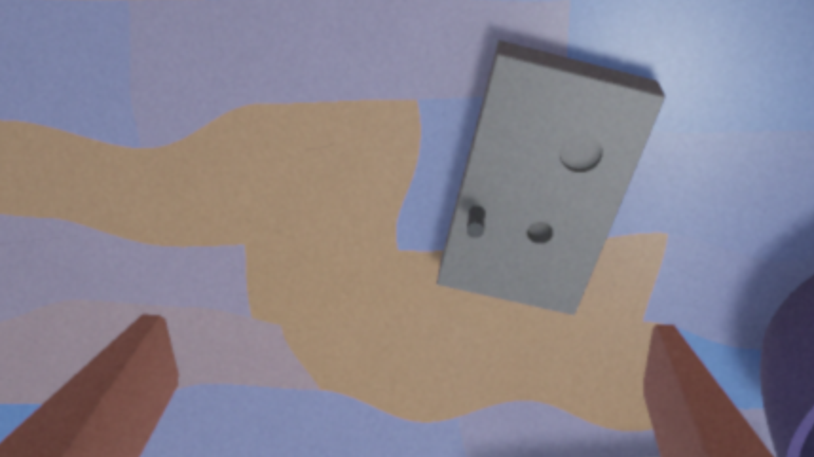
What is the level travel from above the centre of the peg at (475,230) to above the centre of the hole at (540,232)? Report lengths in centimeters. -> 2.8
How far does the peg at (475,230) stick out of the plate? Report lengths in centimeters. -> 1.4
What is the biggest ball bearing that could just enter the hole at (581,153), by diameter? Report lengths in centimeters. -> 1.7
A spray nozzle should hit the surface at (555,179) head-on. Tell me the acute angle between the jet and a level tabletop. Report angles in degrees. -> 90
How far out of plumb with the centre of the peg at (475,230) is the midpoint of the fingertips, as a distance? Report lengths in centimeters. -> 7.0
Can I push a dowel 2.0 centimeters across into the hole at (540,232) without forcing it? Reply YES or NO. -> NO
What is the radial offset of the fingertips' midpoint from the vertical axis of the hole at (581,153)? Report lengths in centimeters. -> 6.0
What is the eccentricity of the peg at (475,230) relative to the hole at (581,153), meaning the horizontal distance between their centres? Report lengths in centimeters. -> 4.9
